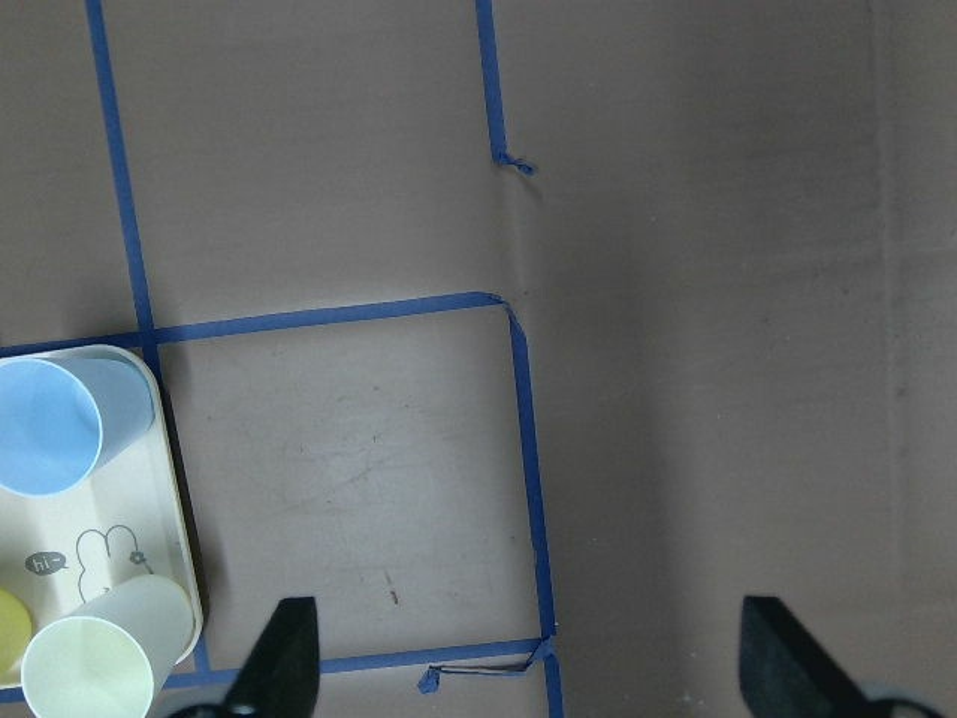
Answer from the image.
Which way, and how far, should the hand shift sideways to be centered on the white cup near <96, 666>, in metres? Answer: 0.264 meters to the left
distance left right from fingers to the blue cup near <53, 425>, in metres? Answer: 0.282 meters to the left
wrist cam says up or down from the gripper axis for the white cup near <96, 666>? Answer: down
